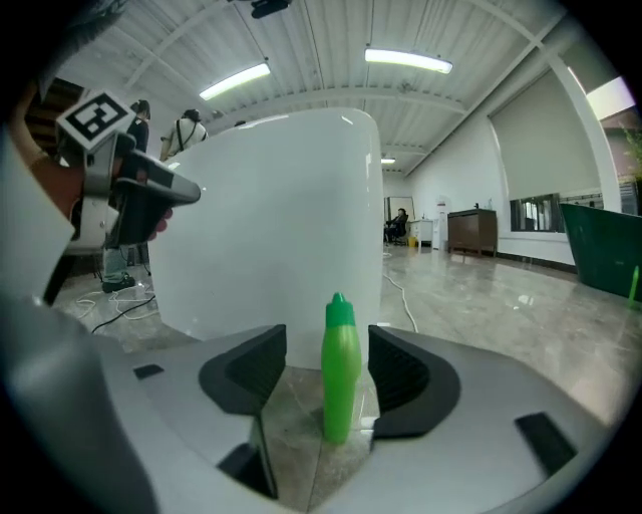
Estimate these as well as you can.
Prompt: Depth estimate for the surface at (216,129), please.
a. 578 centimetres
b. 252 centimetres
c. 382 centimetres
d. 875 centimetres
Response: b. 252 centimetres

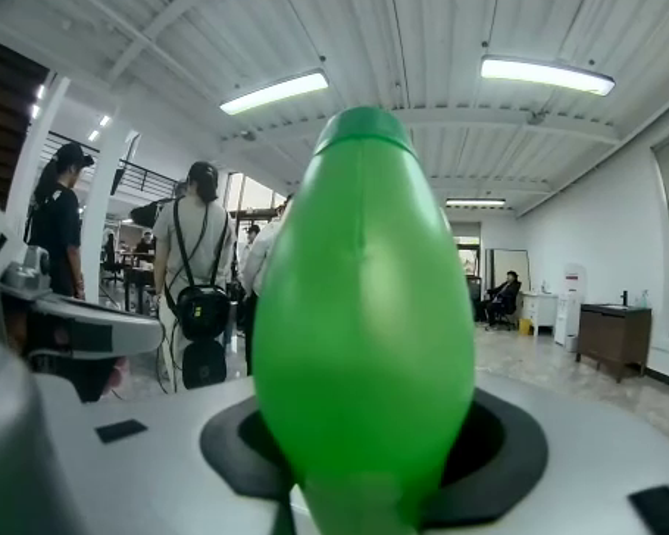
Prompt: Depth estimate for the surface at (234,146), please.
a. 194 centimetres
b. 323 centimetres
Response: b. 323 centimetres

